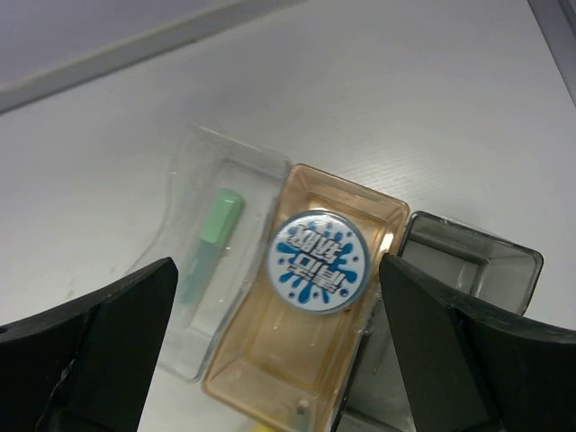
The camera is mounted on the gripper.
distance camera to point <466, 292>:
0.269 metres.
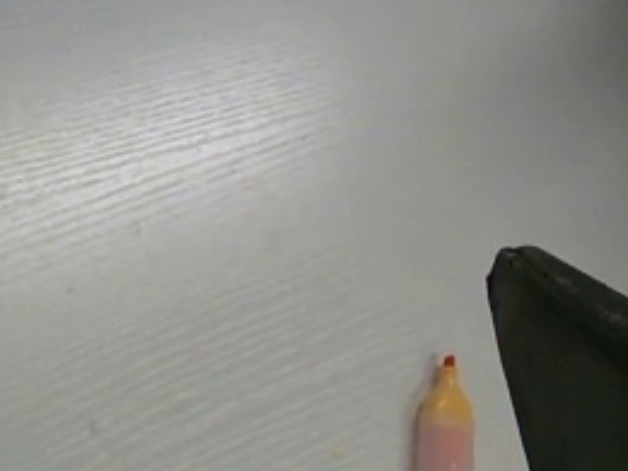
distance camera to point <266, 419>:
0.379 metres.
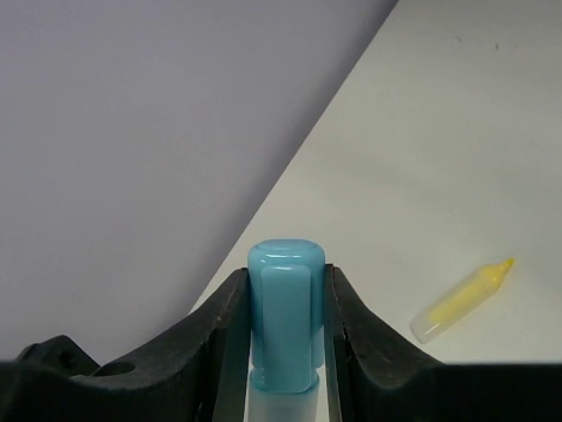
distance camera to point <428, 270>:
0.423 metres.
